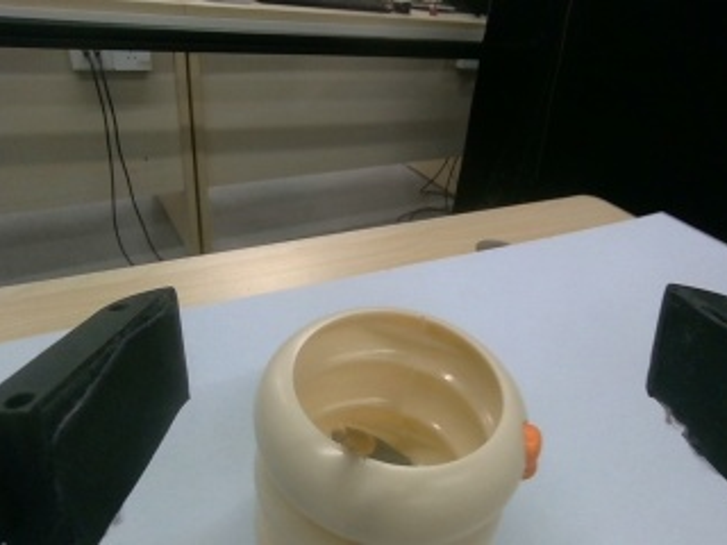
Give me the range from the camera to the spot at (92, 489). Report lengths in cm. About 6.4 cm.
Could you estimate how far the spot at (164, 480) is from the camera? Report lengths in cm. Looks like 23.8 cm.
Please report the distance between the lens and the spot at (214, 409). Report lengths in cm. I'd say 27.8 cm.
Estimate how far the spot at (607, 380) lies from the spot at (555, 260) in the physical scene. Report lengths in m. I'd say 0.158 m.
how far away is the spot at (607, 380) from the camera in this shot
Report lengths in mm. I'd estimate 337 mm.
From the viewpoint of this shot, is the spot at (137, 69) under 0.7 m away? no
